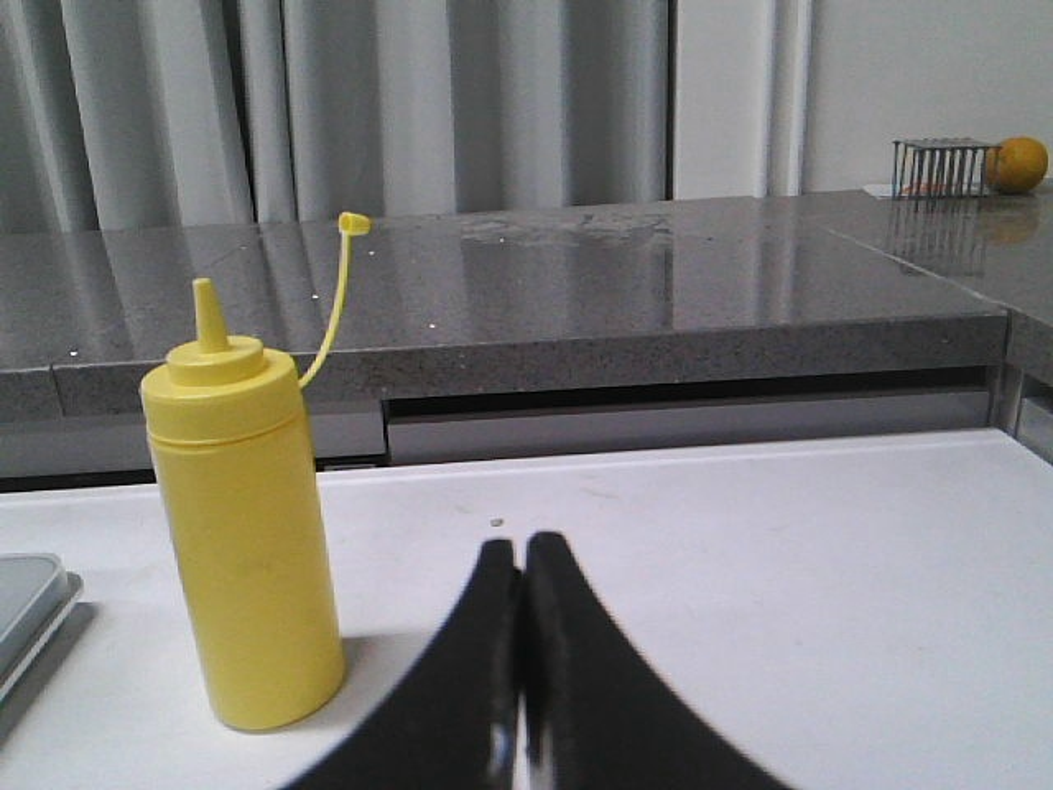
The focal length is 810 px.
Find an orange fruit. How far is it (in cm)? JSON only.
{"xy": [1017, 165], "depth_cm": 101.1}
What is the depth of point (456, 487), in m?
0.575
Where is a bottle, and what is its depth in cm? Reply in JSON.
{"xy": [232, 453], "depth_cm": 31.9}
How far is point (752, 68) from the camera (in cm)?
109.4
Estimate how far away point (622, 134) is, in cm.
116.1
